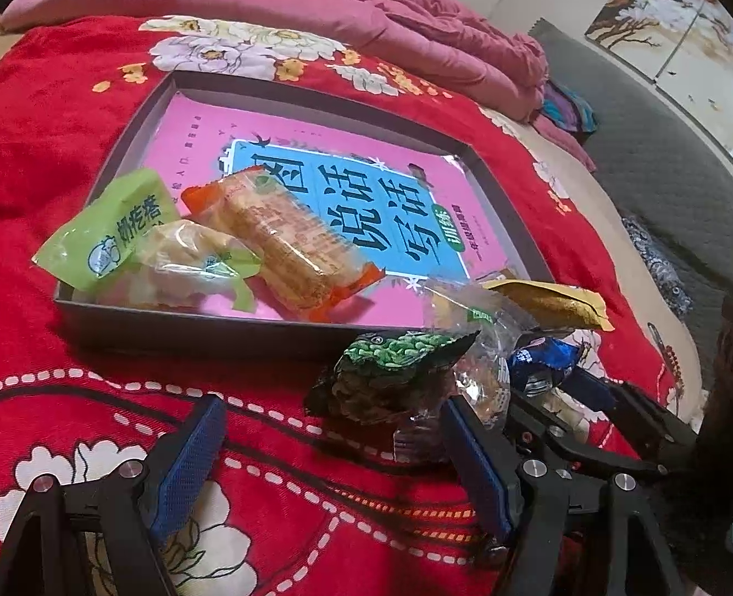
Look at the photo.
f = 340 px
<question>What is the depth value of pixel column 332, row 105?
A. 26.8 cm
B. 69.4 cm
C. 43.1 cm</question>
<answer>A.</answer>
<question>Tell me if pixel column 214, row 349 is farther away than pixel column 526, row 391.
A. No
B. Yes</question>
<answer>A.</answer>
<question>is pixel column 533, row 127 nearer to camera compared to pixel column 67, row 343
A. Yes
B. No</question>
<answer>B.</answer>
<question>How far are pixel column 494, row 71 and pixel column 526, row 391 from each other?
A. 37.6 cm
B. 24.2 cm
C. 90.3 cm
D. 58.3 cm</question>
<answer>C.</answer>
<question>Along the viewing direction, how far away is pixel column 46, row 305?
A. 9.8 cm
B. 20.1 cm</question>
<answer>A.</answer>
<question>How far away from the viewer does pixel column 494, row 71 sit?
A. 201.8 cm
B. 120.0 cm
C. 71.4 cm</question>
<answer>C.</answer>
